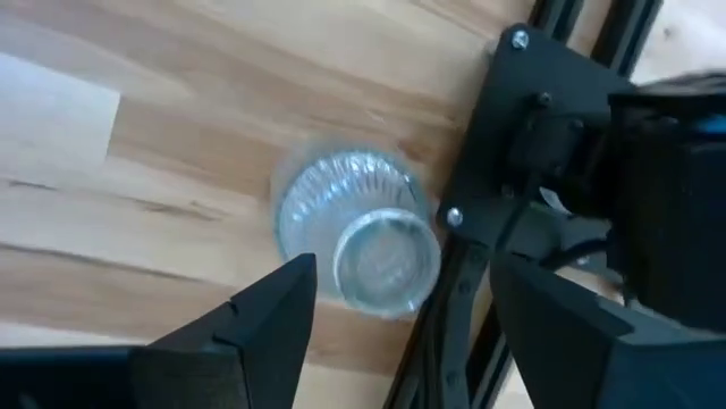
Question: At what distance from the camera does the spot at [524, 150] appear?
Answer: approx. 7.7 inches

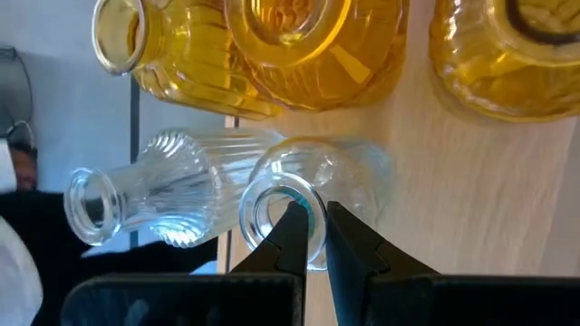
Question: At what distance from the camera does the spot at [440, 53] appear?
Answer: approx. 3.9 inches

